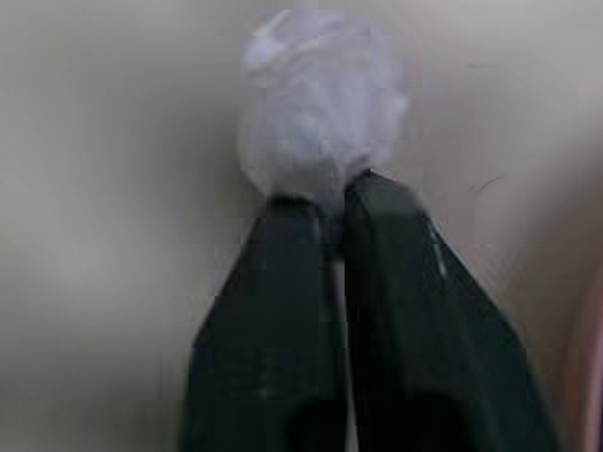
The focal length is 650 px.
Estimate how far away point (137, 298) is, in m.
0.09
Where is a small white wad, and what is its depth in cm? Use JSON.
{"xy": [317, 98], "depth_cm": 8.9}
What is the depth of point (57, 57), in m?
0.11
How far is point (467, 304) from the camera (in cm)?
6.6
